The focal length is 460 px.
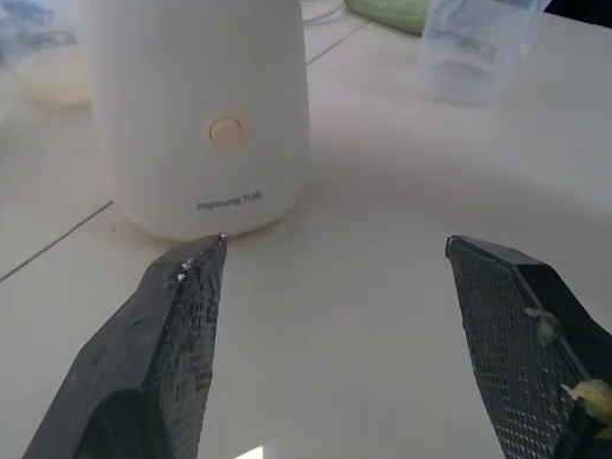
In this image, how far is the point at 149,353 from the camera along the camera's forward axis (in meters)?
0.061

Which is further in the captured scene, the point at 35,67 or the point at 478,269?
the point at 35,67

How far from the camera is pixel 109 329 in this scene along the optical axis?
6.6 cm

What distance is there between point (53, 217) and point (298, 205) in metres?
0.163

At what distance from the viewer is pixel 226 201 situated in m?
0.262

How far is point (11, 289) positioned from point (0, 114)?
0.194 meters

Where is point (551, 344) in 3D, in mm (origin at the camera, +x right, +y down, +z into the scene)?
(34, 16, 66)

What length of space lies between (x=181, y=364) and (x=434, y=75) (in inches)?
16.97

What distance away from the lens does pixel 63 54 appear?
372 millimetres

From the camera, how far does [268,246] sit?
0.956 ft

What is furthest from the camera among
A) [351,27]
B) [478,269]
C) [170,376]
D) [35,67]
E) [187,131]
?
[351,27]

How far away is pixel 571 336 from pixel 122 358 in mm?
61

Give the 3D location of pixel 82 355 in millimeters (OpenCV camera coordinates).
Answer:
(-31, 17, 63)

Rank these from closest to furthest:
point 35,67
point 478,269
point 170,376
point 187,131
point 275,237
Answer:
1. point 170,376
2. point 478,269
3. point 187,131
4. point 275,237
5. point 35,67

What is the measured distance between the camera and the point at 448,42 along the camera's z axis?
423 mm

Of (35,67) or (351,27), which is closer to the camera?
(35,67)

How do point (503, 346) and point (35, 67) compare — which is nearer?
point (503, 346)

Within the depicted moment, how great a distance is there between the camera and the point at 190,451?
0.072 metres

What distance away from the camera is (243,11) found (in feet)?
0.671

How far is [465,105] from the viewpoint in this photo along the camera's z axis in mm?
430

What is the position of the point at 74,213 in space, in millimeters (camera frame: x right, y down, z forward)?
(-155, -11, 302)

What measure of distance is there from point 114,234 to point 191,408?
0.799ft
